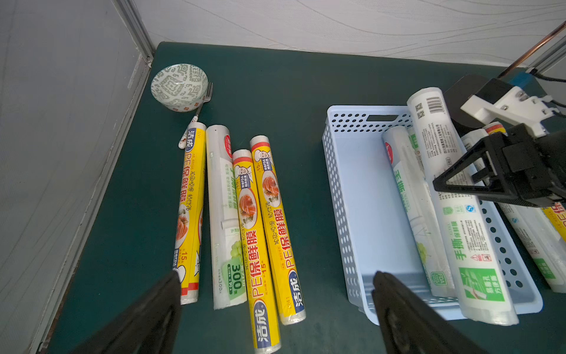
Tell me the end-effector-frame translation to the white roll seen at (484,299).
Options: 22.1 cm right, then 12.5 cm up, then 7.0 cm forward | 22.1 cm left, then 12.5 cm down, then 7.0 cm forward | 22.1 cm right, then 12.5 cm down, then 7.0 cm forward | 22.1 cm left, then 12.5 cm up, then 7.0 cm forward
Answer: 22.1 cm right, then 12.5 cm down, then 7.0 cm forward
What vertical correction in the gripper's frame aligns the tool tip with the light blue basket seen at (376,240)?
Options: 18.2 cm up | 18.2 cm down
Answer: 18.2 cm down
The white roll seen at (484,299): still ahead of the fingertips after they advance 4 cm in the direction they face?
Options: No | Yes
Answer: Yes
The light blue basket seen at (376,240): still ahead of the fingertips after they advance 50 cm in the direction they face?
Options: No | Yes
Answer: No
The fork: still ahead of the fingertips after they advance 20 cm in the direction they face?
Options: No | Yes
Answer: Yes
